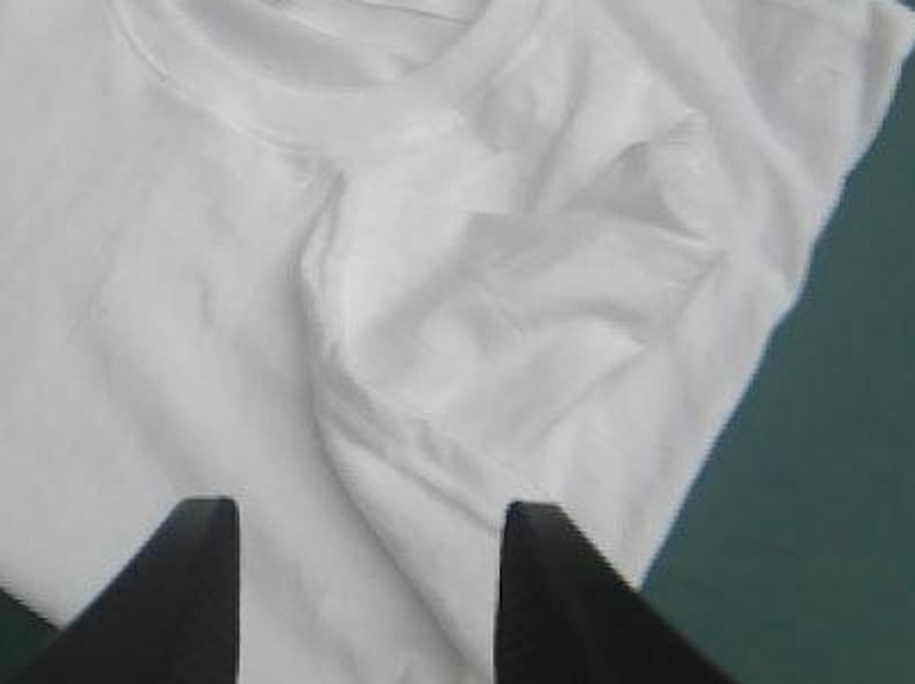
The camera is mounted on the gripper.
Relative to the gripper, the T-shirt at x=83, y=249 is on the left.
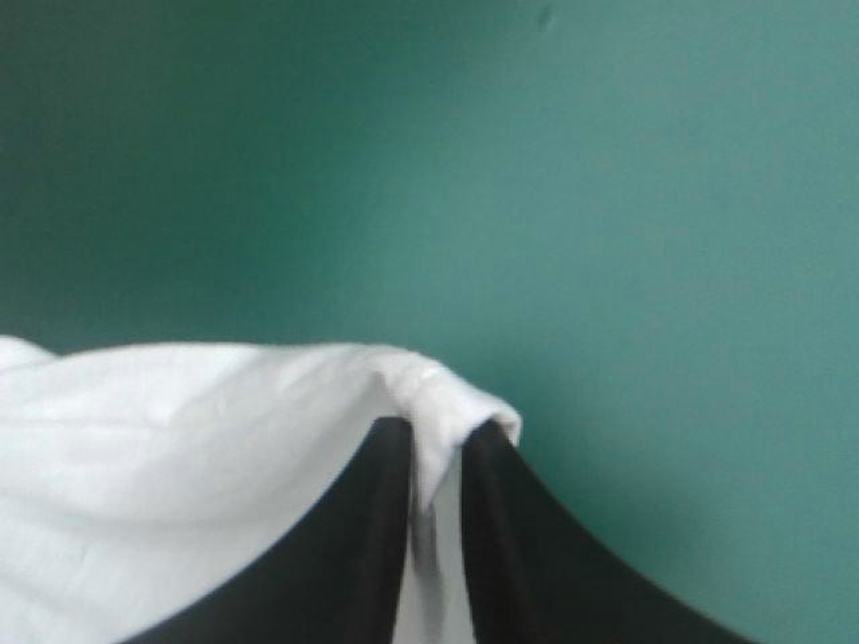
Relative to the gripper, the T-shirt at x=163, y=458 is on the left.
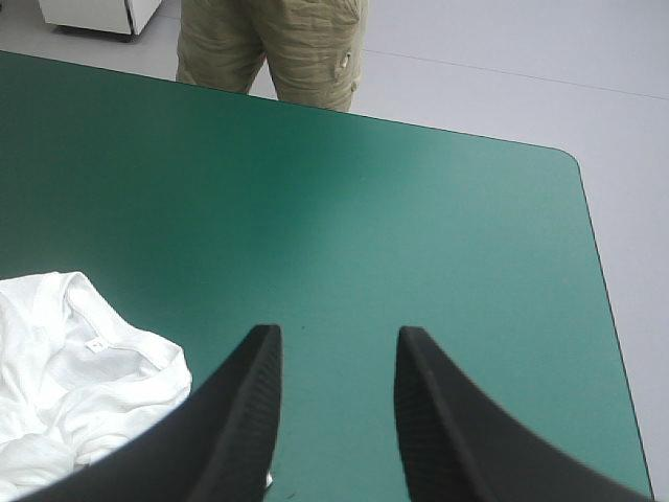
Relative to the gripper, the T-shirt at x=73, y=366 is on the left.
